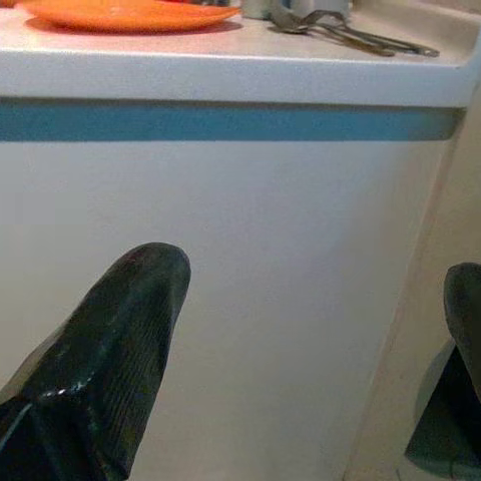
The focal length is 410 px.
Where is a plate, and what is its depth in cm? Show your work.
Pixel: (133, 19)
Endpoints: (36, 16), (230, 16)
Size in the image = 230 - 36 = 194 px
Actual size: about 17.7 cm
Distance from the camera = focal length * actual size / size in the image = 410 * 17.7 / 194 = 37.4 cm
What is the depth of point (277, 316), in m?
0.505
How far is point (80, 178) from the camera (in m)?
0.372
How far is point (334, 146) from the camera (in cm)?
37.6
